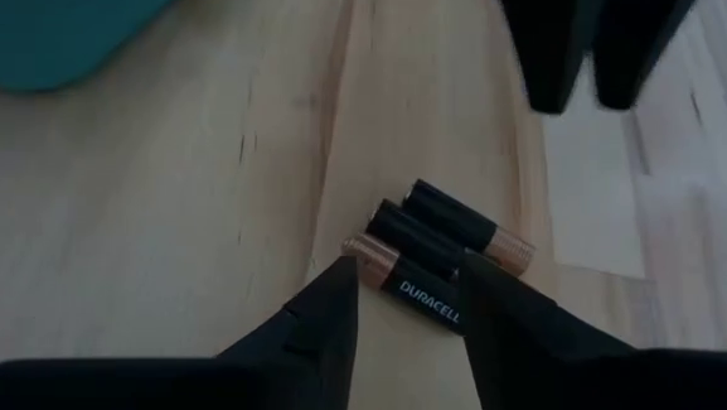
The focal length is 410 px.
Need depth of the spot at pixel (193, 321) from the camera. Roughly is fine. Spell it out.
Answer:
one hundred twenty-four millimetres
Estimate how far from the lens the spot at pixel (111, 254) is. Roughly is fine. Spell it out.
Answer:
one hundred twenty-seven millimetres
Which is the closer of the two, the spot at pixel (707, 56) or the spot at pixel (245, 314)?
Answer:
the spot at pixel (245, 314)
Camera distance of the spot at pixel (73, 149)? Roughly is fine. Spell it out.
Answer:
one hundred thirty-seven millimetres
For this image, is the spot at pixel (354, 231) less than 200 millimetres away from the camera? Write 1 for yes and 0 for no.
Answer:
1
